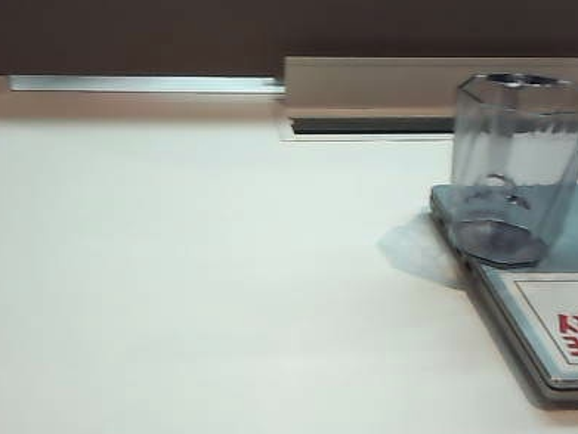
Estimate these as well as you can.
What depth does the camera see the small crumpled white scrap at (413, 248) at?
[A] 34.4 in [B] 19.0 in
[B] 19.0 in
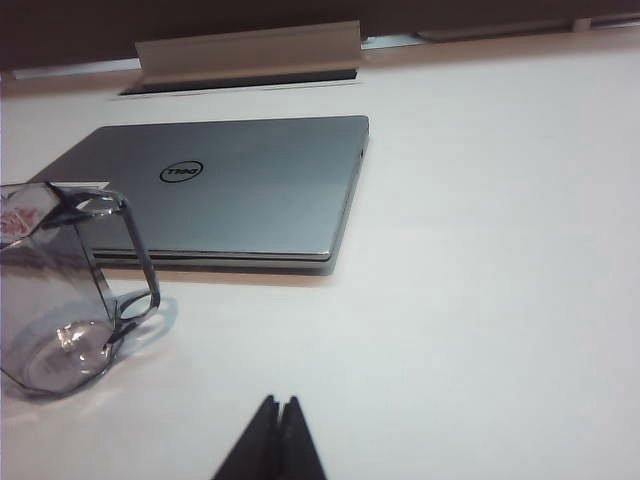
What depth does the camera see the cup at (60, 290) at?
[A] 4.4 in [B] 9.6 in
[B] 9.6 in
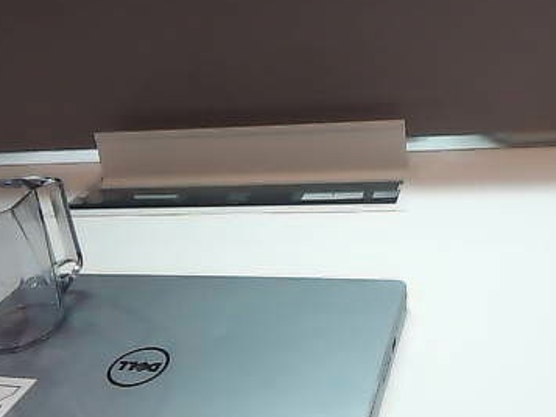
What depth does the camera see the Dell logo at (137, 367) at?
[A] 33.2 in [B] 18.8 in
[B] 18.8 in
